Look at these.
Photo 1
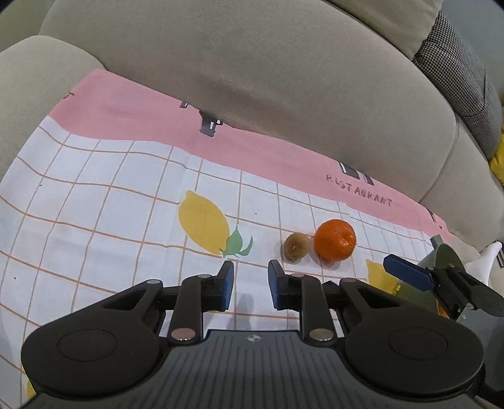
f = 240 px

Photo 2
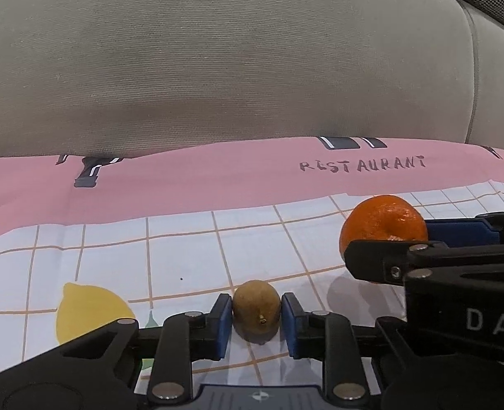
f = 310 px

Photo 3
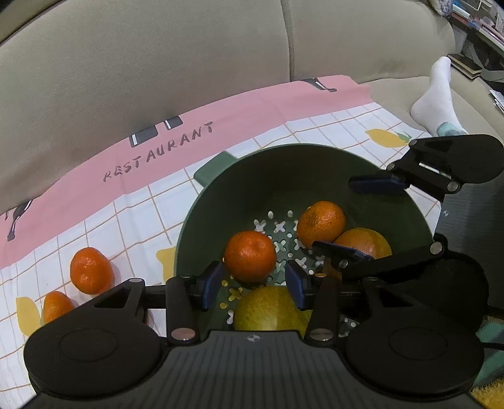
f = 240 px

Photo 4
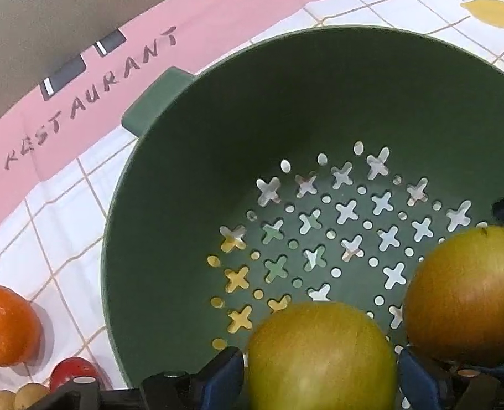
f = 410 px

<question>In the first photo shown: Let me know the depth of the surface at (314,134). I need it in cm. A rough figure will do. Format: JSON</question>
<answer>{"value_cm": 39}</answer>
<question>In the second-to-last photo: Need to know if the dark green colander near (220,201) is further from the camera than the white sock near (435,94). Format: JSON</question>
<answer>{"value": false}</answer>
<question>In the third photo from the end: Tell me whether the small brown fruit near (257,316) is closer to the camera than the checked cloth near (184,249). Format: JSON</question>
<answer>{"value": true}</answer>
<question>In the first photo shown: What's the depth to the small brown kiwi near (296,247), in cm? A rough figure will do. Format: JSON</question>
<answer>{"value_cm": 23}</answer>
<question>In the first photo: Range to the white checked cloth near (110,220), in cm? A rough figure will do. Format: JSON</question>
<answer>{"value_cm": 19}</answer>
